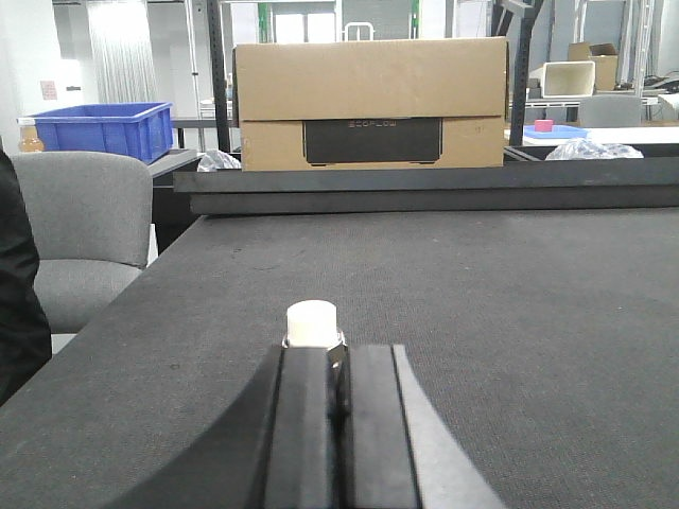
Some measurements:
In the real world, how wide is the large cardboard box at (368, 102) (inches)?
8.3 in.
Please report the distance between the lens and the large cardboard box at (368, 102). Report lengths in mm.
872 mm.
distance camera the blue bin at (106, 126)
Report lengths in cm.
136.4 cm.
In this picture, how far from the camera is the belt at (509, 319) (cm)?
52.6 cm.
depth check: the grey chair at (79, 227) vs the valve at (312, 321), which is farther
The grey chair.
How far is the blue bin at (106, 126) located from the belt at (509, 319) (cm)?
118.4 cm.
